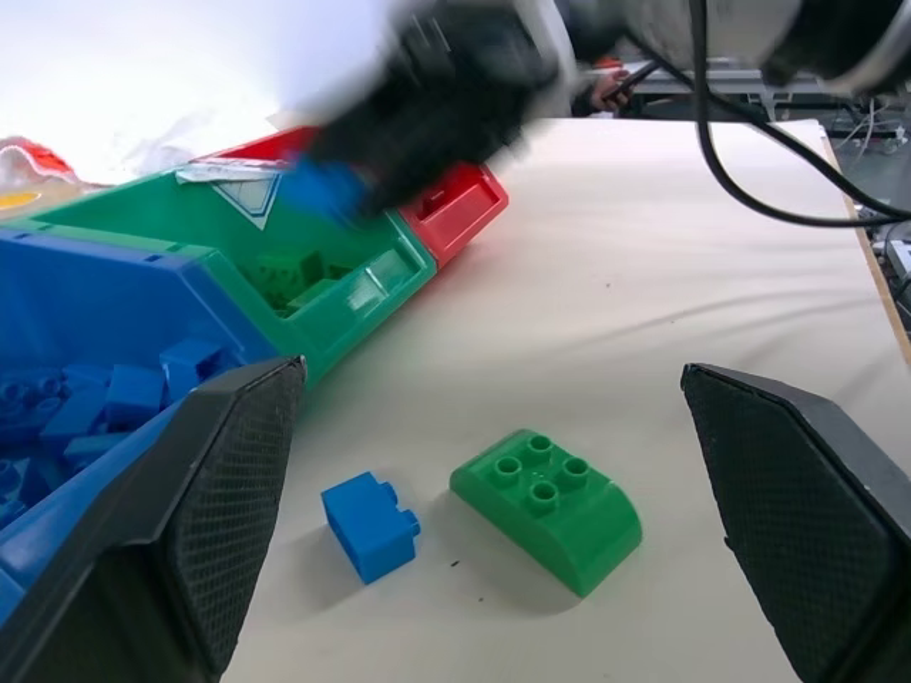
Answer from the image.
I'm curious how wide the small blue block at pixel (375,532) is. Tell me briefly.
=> Best guess: 0.8 inches.
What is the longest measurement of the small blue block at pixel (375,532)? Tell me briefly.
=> Maybe 1.3 inches.
